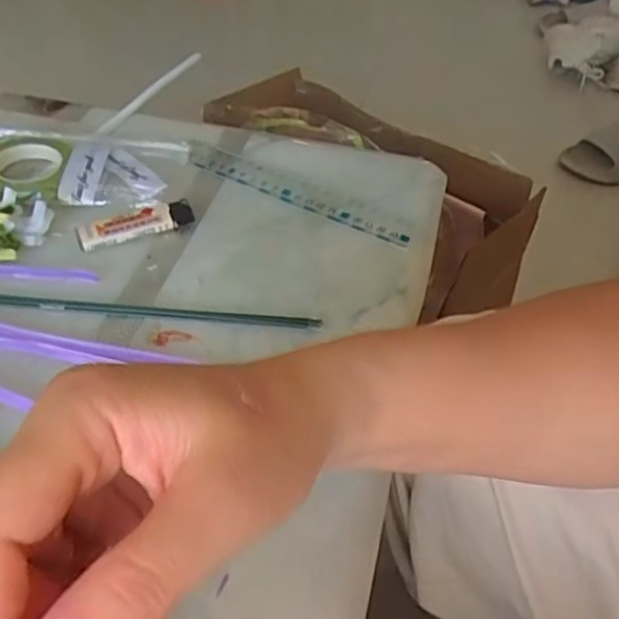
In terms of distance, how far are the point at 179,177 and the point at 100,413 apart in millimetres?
350

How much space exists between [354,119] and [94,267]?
46.4cm

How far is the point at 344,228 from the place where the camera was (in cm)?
46.3

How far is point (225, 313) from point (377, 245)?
0.118 meters

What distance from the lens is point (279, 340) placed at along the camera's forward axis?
392 mm

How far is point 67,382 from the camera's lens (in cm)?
17.4

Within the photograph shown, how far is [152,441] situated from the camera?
172mm

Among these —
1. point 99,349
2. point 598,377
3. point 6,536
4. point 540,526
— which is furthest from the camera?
point 99,349

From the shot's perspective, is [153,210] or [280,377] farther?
[153,210]

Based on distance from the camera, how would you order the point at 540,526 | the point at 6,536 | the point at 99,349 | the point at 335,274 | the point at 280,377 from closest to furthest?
1. the point at 6,536
2. the point at 280,377
3. the point at 540,526
4. the point at 99,349
5. the point at 335,274

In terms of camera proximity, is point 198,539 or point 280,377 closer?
point 198,539

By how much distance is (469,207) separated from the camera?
0.749 metres

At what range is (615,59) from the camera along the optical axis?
150.6 centimetres

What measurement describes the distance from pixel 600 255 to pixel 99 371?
4.497 ft

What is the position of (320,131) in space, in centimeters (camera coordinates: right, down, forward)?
(1.2, -18.1, 66.7)

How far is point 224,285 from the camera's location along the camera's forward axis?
42.1cm

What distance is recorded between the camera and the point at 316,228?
1.527 feet

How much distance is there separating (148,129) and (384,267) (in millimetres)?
251

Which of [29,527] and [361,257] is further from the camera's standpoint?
[361,257]

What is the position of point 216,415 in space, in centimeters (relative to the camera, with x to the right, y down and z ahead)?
(-2.5, 2.8, 17.5)

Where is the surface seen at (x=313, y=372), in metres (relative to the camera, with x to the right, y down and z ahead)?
(0.001, 0.020, 0.209)

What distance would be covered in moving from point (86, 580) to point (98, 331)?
25.9 centimetres

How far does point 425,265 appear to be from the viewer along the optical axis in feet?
1.443
